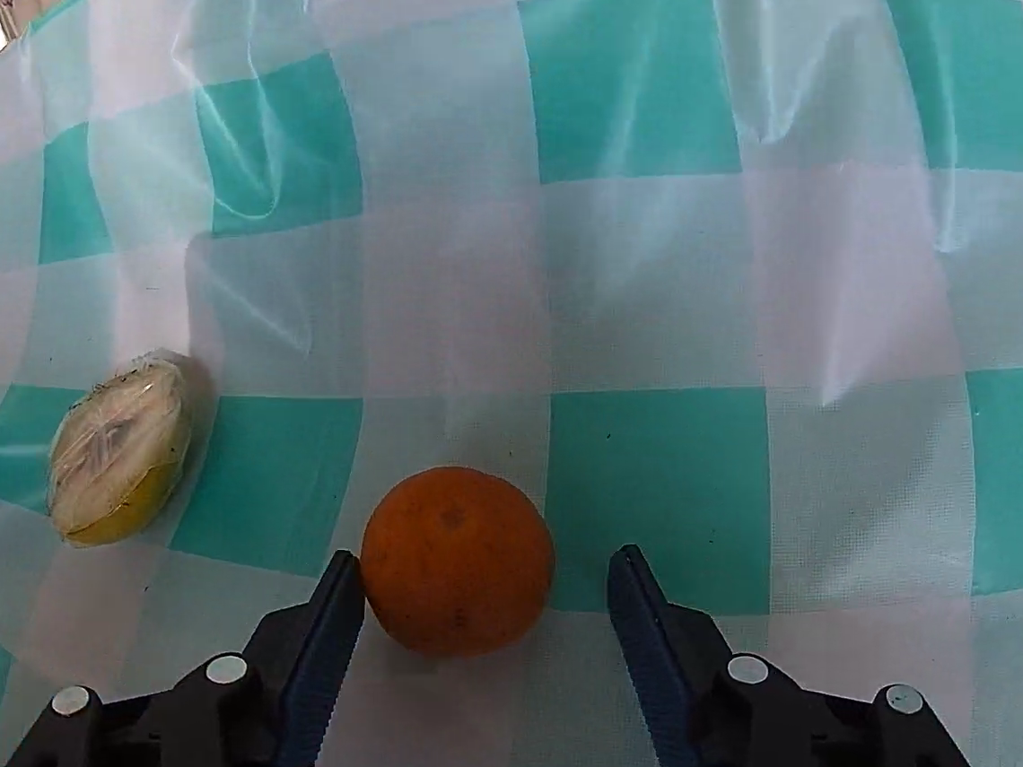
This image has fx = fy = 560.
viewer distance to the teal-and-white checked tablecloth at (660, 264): 13.6 centimeters
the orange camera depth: 10.5 centimeters
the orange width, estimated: 4.0 centimeters
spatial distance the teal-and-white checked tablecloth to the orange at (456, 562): 9.1 centimeters
